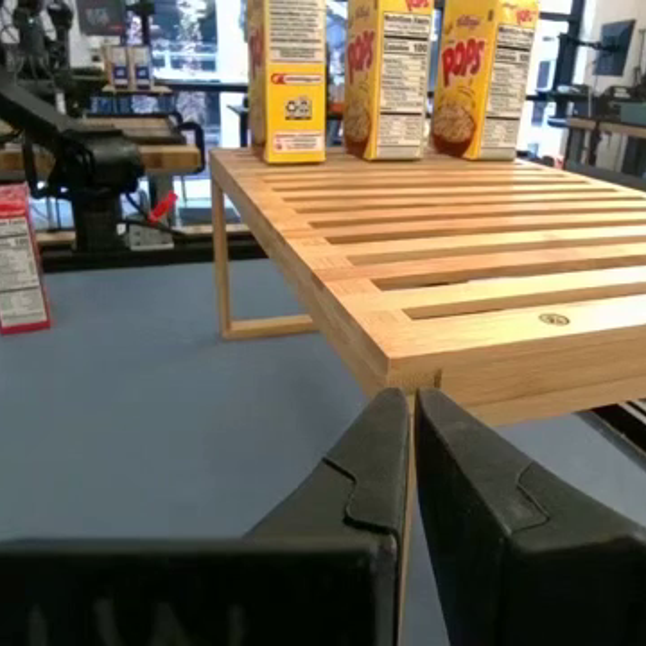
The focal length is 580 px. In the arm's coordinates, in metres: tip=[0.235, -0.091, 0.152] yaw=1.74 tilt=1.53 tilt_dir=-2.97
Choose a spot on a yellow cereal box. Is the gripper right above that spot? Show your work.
Yellow cereal box: pixel (487, 26)
Where the gripper would land: below the picture
Offset right in the picture ≈ 0.074 m
Offset up in the picture ≈ 0.382 m
Picture right, in the arm's axes = (cos(yaw), sin(yaw)) = (cos(1.74), sin(1.74)) = (-0.168, 0.986)
Picture up, in the arm's axes = (-sin(yaw), cos(yaw)) = (-0.986, -0.168)
Move = offset right × picture right + offset up × picture up = 0.074 × (-0.168, 0.986) + 0.382 × (-0.986, -0.168) = (-0.389, 0.009) m
Target = tip + move = (0.235, -0.091) + (-0.389, 0.009) = (-0.154, -0.082) m
Length of the move = √((-0.389)² + 0.009²) = 0.389 m
Lined up (within 0.02 m)? 0.389 ≥ 0.02, so no
